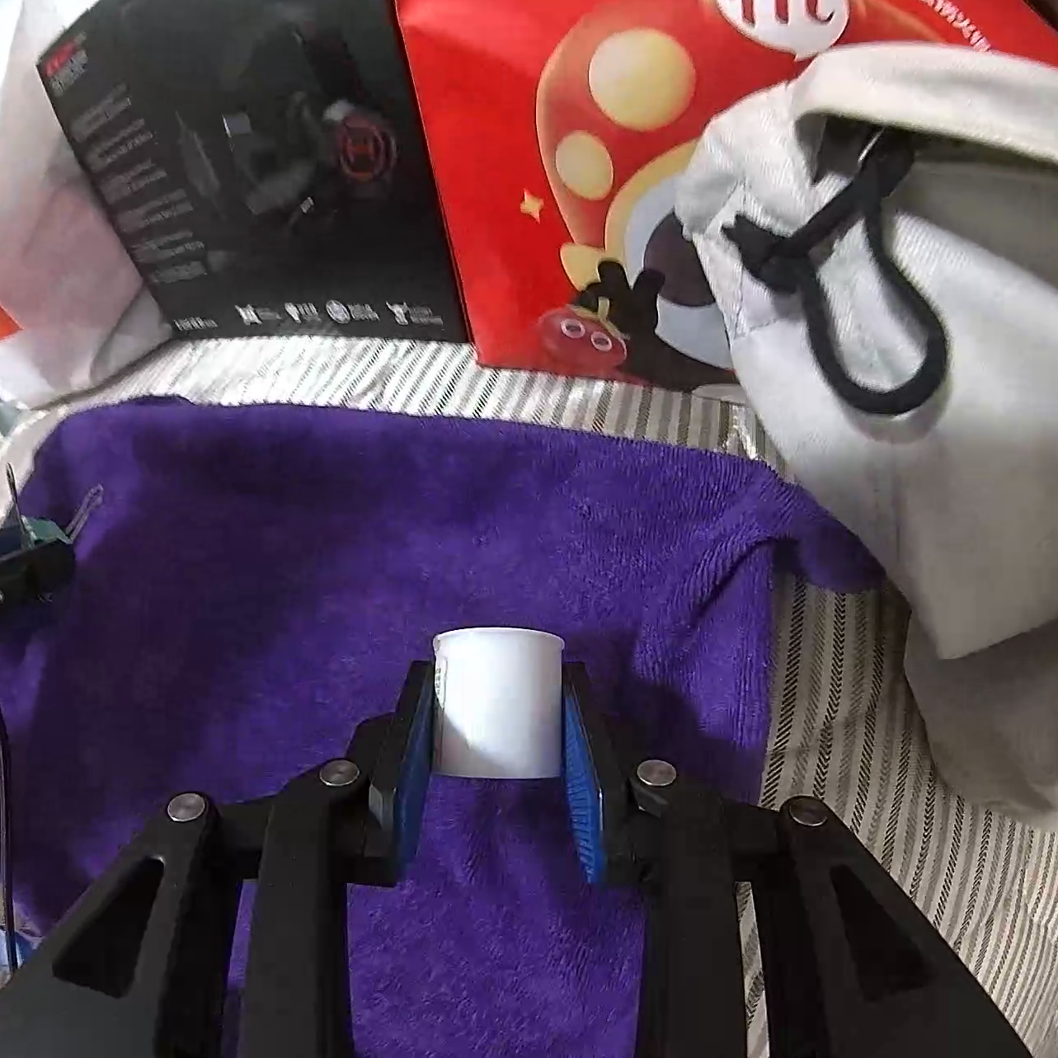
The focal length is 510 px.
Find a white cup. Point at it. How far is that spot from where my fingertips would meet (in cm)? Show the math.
Where the fingertips would meet: at (502, 687), depth ≈ 12.9 cm
White cup: at (498, 676), depth ≈ 9.7 cm
Forward = object depth - fingertip depth = 9.7 - 12.9 = -3.2 cm
Right of the fingertips ≈ -0.1 cm
Down from the fingertips ≈ -1.1 cm
Distance = √(forward² + right² + down²) = √((-3.2)² + (-0.1)² + (-1.1)²) = 3.4 cm
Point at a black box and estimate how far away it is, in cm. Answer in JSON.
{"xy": [223, 166], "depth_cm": 14.8}
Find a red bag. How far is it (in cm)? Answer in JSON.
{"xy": [562, 204], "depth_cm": 12.4}
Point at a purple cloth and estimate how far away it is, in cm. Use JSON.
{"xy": [270, 561], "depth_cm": 16.8}
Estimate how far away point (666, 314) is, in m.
0.144
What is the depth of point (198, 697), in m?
0.146
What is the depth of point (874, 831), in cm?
10.2
